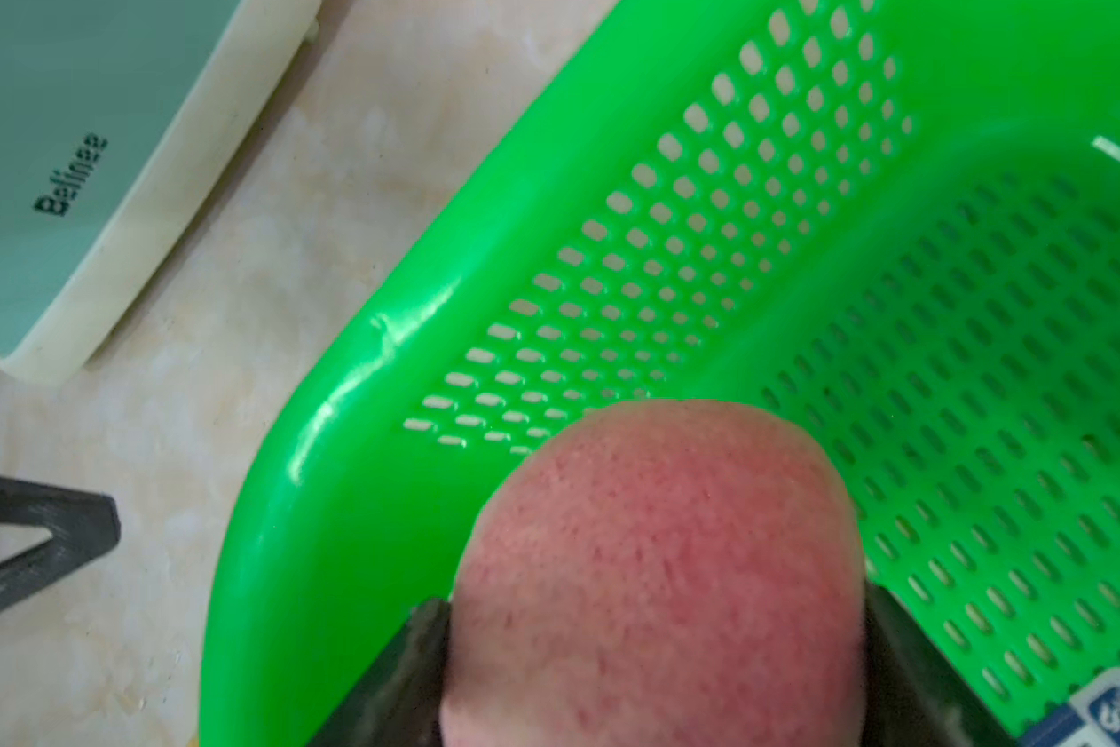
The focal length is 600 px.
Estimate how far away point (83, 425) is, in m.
0.34
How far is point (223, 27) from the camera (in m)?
0.27
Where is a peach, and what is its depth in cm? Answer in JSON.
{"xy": [652, 693], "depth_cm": 7.5}
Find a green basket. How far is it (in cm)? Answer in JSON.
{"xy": [1019, 160], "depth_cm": 16.2}
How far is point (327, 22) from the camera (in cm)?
30.4
